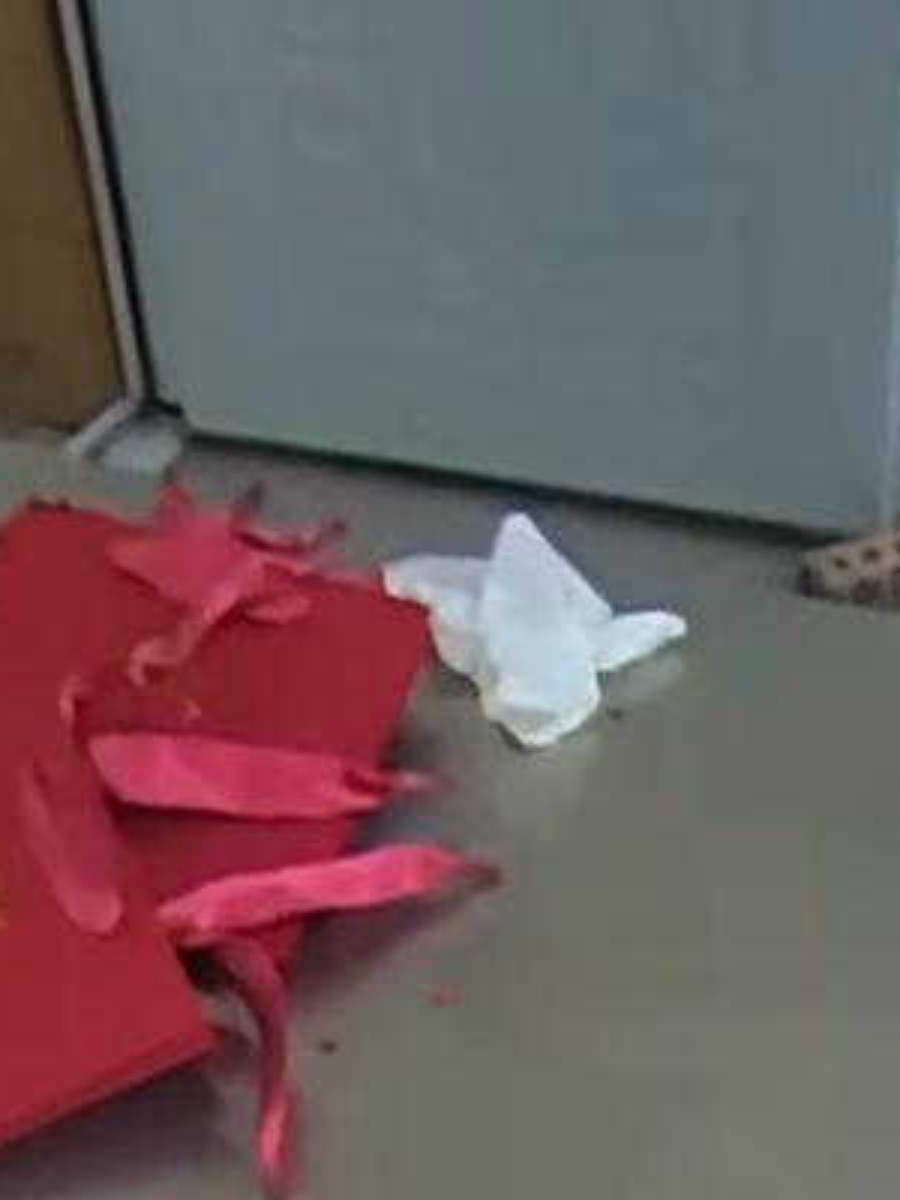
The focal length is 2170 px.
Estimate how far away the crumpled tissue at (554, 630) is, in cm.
72.7
